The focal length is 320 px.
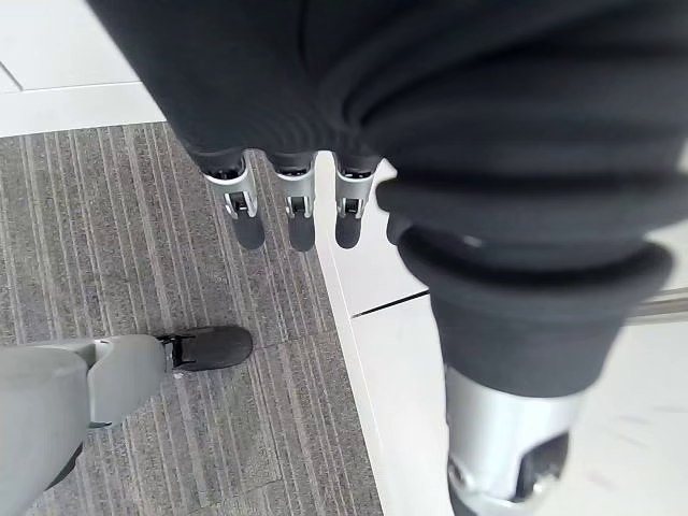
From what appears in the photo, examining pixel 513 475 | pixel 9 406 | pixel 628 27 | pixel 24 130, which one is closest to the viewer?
pixel 628 27

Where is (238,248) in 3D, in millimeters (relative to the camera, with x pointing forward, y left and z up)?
(566, 201, 31)

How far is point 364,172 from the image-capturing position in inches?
5.85

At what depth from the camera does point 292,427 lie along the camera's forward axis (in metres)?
0.53

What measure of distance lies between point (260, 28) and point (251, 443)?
57.9cm

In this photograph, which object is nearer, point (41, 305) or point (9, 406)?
point (9, 406)

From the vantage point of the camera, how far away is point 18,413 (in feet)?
0.58

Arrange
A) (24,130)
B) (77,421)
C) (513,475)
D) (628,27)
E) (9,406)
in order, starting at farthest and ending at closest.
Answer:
1. (24,130)
2. (77,421)
3. (9,406)
4. (513,475)
5. (628,27)

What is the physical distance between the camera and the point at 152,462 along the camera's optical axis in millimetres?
479

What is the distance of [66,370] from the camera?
9.11 inches

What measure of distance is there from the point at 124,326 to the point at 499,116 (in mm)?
616

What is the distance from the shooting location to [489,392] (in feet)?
0.20

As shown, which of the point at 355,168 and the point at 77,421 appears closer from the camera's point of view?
the point at 355,168

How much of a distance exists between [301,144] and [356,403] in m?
0.54

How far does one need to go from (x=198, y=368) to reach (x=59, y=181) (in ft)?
1.24

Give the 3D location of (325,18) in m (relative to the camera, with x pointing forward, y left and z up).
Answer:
(0.048, 0.004, 0.037)

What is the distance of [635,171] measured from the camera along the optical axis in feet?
0.16

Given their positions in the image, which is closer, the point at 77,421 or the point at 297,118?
the point at 297,118

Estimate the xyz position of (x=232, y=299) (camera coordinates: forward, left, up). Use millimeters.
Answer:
(552, 205, -56)

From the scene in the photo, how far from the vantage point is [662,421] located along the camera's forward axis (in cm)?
12.4

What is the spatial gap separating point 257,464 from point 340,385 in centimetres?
17.4

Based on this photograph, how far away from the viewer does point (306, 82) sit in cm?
6.2

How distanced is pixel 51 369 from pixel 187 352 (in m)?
0.28
